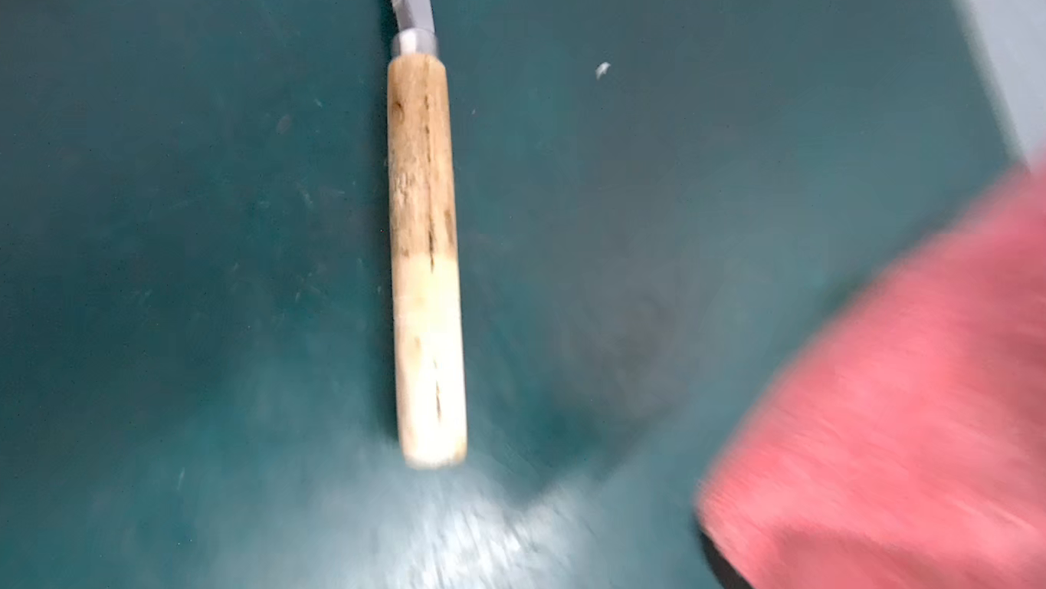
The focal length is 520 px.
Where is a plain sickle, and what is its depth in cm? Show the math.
Position in the image: (424, 250)
Edges: (389, 192), (455, 188)
Apparent span = sqrt((455 - 389)^2 + (192 - 188)^2) = 66 px
True span ≈ 2.1 cm
Distance = focal length * true span / apparent span = 520 * 2.1 / 66 = 16.5 cm
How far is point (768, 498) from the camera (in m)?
0.119
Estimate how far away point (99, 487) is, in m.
0.150
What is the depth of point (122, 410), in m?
0.152
